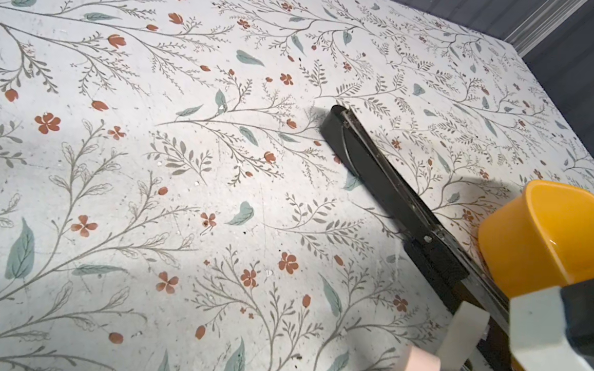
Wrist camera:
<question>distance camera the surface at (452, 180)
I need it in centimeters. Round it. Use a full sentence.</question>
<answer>The depth of the surface at (452, 180) is 44 cm.</answer>
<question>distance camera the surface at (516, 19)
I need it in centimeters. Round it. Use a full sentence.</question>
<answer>The depth of the surface at (516, 19) is 82 cm.</answer>
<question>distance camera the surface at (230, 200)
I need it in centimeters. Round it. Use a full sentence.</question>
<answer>The depth of the surface at (230, 200) is 27 cm.</answer>
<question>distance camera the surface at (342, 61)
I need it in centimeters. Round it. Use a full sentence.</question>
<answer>The depth of the surface at (342, 61) is 45 cm.</answer>
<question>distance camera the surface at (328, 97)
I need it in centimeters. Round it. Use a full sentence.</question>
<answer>The depth of the surface at (328, 97) is 40 cm.</answer>
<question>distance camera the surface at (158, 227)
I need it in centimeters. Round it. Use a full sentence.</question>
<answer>The depth of the surface at (158, 227) is 23 cm.</answer>
